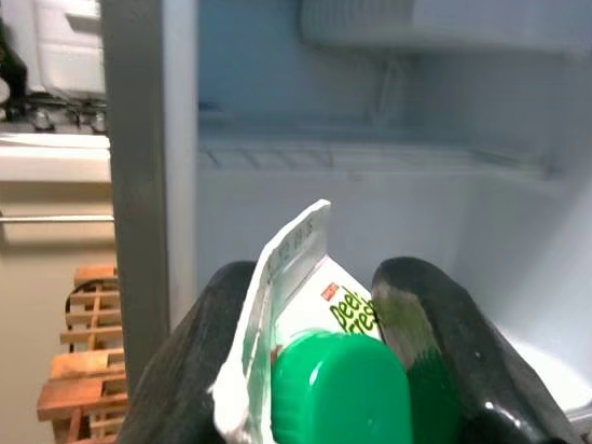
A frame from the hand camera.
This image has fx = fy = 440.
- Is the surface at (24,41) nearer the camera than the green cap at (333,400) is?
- Nope.
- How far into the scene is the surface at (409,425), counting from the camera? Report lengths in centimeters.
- Somewhere near 7.0 centimeters.
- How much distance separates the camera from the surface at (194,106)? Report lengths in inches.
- 7.6 inches, roughly.
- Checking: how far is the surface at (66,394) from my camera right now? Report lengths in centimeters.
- Looks like 39.3 centimeters.
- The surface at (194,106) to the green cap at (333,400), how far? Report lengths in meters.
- ~0.159 meters
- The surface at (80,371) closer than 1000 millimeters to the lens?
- Yep.
